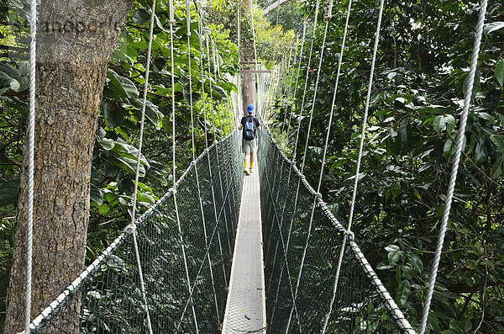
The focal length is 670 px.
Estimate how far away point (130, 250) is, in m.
4.604
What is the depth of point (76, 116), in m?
4.263
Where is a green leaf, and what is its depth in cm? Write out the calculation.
Position in the image: (126, 164)
Edges: (107, 156), (144, 172)
Size in the image = √((144 − 107)² + (172 − 156)²) = 40 px
Physical size ≈ 29.4 cm
Distance from the camera = focal length × physical size ÷ size in the image = 670 × 29.4 ÷ 40 = 492.4 cm
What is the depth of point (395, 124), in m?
5.108
